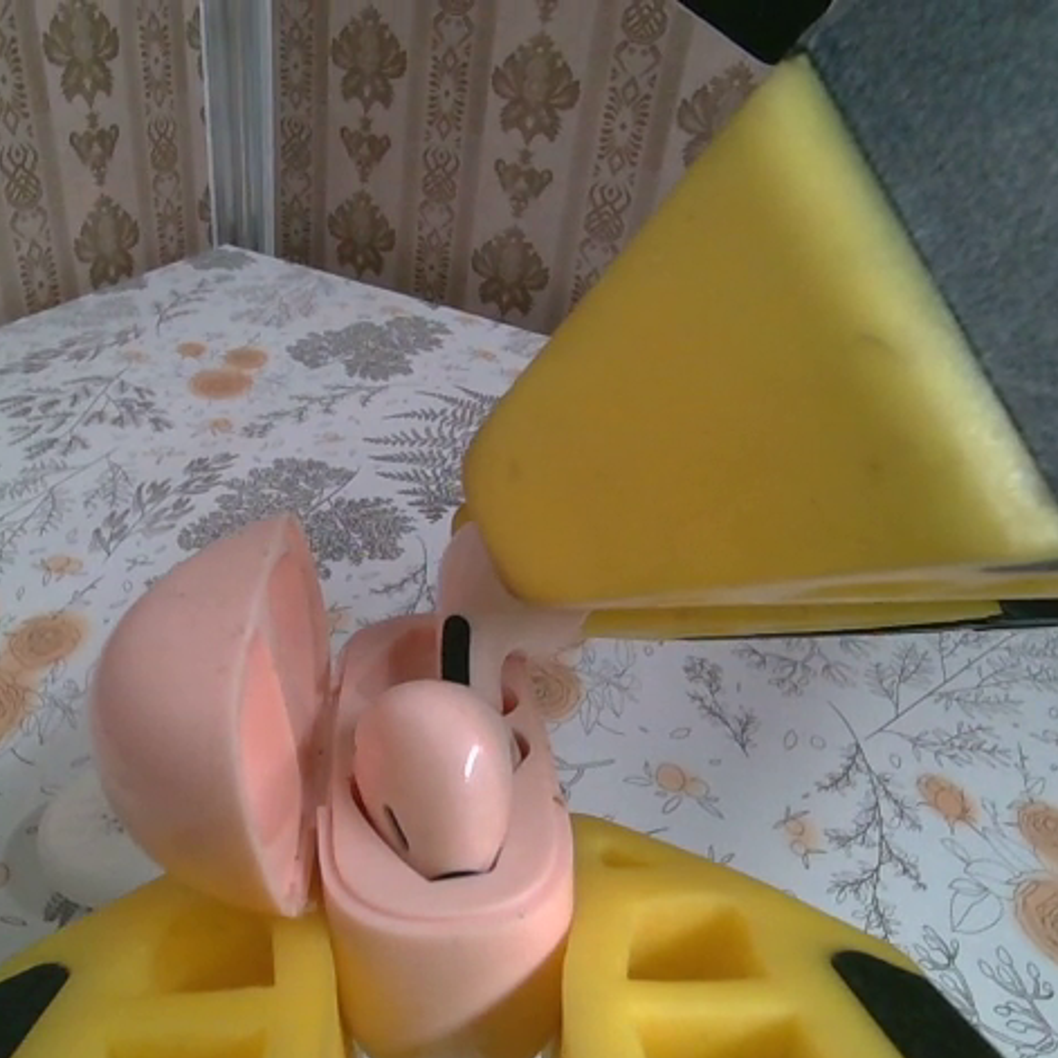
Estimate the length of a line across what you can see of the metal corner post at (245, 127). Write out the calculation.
Physical size ≈ 5.5 cm
Edges: (206, 128), (272, 127)
Size in the image = √((272 - 206)² + (128 - 127)²) = 66 px
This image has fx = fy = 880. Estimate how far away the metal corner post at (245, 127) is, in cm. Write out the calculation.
Depth = focal length × physical size / size in the image = 880 × 5.5 / 66 = 73.3 cm
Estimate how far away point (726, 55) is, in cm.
56.5
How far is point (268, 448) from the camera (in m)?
0.500
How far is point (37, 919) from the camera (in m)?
0.264
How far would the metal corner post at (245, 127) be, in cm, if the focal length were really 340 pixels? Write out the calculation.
Depth = focal length × physical size / size in the image = 340 × 5.5 / 66 = 28.3 cm
